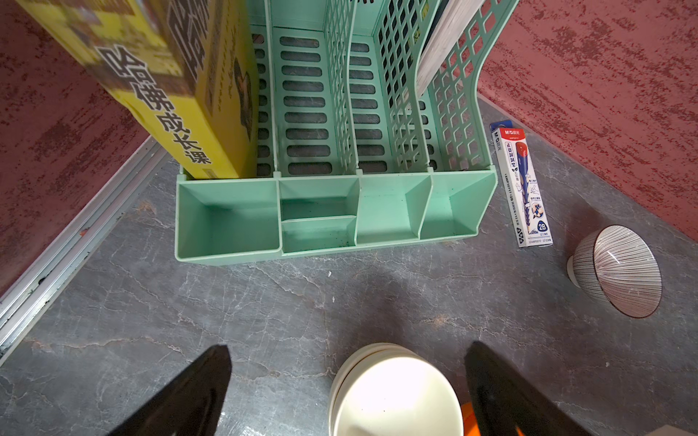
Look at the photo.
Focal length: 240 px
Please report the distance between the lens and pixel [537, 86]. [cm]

39.9 centimeters

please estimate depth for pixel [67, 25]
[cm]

9.0 centimeters

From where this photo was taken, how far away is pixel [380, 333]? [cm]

30.3 centimeters

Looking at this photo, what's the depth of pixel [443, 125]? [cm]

36.3 centimeters

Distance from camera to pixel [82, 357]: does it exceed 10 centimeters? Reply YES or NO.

YES

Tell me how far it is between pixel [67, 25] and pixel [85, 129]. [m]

0.255 meters

